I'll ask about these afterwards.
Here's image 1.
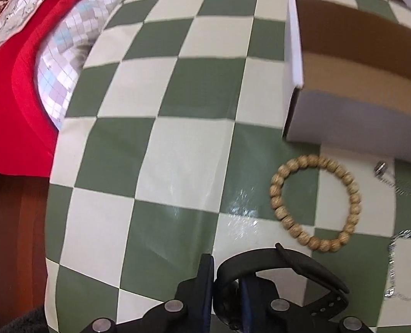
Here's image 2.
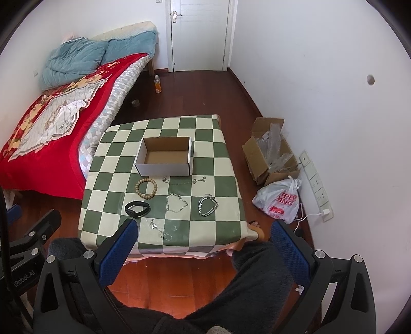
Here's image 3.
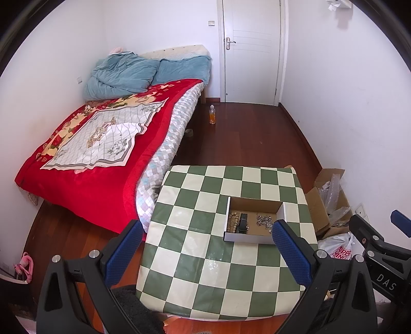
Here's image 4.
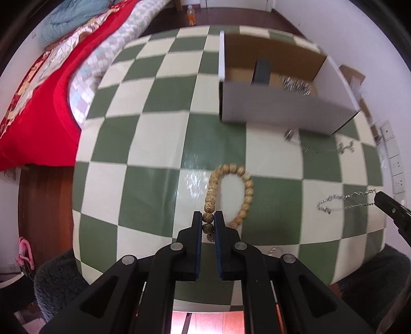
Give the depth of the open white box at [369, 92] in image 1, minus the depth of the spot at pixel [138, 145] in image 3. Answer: -52.1 cm
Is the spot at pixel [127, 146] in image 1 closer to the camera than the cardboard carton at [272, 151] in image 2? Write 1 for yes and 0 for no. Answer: 1
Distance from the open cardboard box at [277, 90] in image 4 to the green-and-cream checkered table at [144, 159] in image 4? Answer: Roughly 17.6 cm
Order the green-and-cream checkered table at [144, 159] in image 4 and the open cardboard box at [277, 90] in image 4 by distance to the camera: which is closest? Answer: The open cardboard box
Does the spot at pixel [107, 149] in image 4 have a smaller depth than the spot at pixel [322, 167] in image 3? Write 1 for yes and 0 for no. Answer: 1
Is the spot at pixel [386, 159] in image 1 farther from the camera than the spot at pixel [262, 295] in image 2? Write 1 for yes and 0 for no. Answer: 0
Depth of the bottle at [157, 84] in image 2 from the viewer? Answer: Roughly 158.3 cm
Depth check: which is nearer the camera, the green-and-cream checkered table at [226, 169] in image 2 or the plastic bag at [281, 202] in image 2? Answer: The green-and-cream checkered table
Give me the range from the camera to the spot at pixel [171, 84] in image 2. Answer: Roughly 181.2 cm
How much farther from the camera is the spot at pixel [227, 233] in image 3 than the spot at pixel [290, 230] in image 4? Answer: 24.1 cm
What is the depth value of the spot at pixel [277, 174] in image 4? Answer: Roughly 17.4 cm
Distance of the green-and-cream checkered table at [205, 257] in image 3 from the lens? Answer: Roughly 40.9 cm
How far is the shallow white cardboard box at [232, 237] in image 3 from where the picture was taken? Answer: Roughly 41.3 cm
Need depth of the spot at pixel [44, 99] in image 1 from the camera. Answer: Roughly 28.6 cm
